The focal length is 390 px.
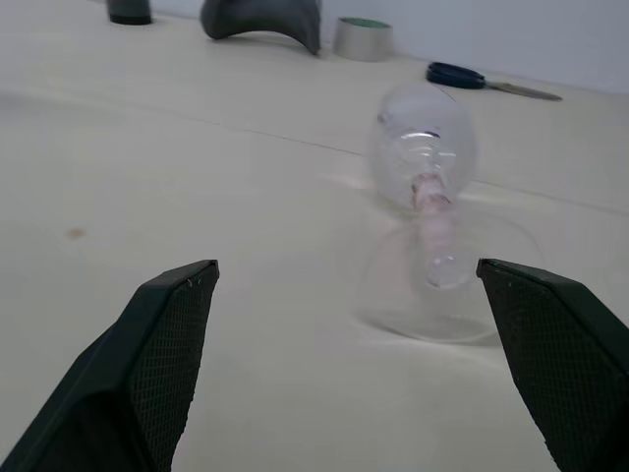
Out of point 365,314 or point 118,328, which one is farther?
point 365,314

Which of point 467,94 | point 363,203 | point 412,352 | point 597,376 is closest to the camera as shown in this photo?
point 597,376

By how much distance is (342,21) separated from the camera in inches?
23.47

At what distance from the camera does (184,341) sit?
0.076m

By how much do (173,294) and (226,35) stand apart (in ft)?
2.072

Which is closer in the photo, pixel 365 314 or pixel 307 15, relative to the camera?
pixel 365 314

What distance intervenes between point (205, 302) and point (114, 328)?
2.9 cm

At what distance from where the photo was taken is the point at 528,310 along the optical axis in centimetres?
8.0

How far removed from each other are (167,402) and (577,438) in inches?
2.81

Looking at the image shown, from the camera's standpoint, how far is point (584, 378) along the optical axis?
0.064 m

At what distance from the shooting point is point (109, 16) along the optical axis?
0.638 meters

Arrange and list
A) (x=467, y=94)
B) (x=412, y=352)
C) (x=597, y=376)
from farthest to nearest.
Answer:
(x=467, y=94)
(x=412, y=352)
(x=597, y=376)

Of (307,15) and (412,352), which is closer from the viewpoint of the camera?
(412,352)

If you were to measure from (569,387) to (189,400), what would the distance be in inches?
2.82

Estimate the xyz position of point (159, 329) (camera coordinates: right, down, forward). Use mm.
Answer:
(-25, 16, 66)

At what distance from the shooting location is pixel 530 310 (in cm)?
8.0

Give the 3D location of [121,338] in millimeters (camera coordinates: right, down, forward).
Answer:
(-31, 17, 63)

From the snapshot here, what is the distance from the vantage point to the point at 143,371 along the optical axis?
0.200ft

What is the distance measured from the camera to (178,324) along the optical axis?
7.4 centimetres

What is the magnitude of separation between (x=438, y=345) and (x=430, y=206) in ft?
0.241

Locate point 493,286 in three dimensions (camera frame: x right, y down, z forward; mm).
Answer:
(46, 13, 96)

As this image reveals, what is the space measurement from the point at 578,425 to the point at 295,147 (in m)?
0.299

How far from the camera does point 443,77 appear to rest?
1.763 ft
